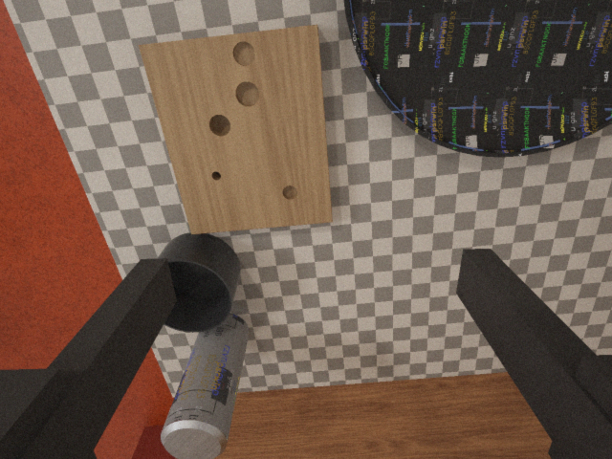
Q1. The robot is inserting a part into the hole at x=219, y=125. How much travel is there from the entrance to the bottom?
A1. 1.3 centimetres

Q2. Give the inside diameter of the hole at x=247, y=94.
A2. 1.8 centimetres

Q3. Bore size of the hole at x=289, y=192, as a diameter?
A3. 1.3 centimetres

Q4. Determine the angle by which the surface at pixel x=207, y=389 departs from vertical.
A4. 0°

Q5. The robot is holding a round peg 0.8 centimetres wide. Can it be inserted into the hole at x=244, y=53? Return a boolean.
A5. True

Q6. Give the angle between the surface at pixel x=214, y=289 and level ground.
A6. 0°

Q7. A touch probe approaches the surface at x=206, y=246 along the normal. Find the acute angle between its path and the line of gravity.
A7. 89°

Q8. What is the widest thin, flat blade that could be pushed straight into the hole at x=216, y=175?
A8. 0.8 centimetres

